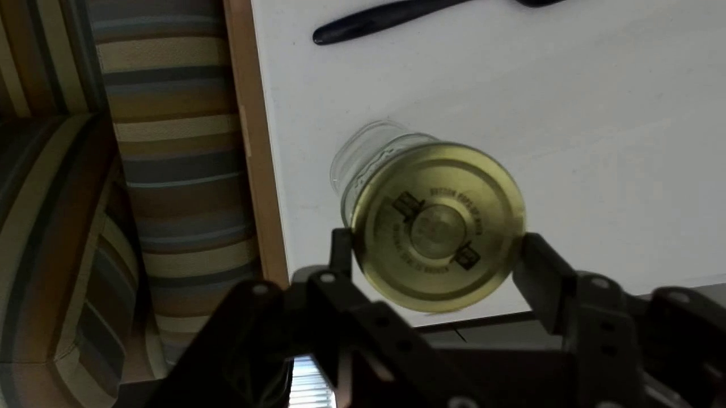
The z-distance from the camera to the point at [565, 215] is 41.8 cm.
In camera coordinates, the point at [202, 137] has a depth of 39.6 cm.
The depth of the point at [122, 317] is 40.3 cm.
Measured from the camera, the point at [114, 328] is 38.4 cm away.
